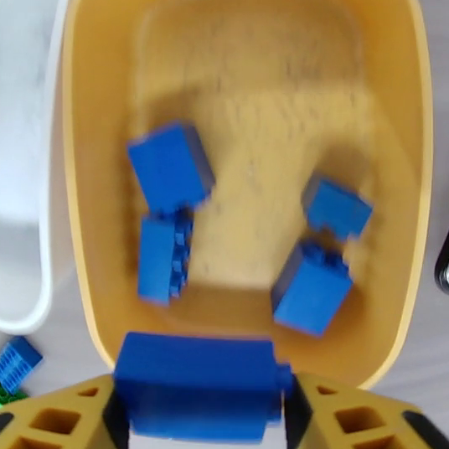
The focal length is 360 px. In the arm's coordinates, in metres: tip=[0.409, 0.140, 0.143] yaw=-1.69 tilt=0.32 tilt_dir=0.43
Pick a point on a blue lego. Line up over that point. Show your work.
Blue lego: pixel (199, 394)
Spot straight below the gripper: (220, 392)
Error right in the image ≈ -0.003 m
Error up in the image ≈ 0.010 m
Image right, in the arm's axes = (cos(yaw), sin(yaw)) = (cos(-1.69), sin(-1.69)) = (-0.119, -0.993)
Image up, in the arm's axes = (-sin(yaw), cos(yaw)) = (0.993, -0.119)
Move = error right · image right + error up · image up = -0.003 · (-0.119, -0.993) + 0.010 · (0.993, -0.119) = (0.010, 0.002) m
New position = tip + move = (0.409, 0.140) + (0.010, 0.002) = (0.419, 0.142) m
Length of the move = √(0.010² + 0.002²) = 0.010 m
Already lined up (within 0.02 m)? 0.010 < 0.02, so yes
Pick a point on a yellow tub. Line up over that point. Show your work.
Yellow tub: pixel (415, 127)
Spot straight below the gripper: (220, 392)
Error right in the image ≈ 0.076 m
Error up in the image ≈ 0.077 m
Image right, in the arm's axes = (cos(yaw), sin(yaw)) = (cos(-1.69), sin(-1.69)) = (-0.119, -0.993)
Image up, in the arm's axes = (-sin(yaw), cos(yaw)) = (0.993, -0.119)
Move = error right · image right + error up · image up = 0.076 · (-0.119, -0.993) + 0.077 · (0.993, -0.119) = (0.067, -0.085) m
New position = tip + move = (0.409, 0.140) + (0.067, -0.085) = (0.476, 0.055) m
Length of the move = √(0.067² + (-0.085)²) = 0.108 m
Already lined up (within 0.02 m)? 0.108 ≥ 0.02, so no
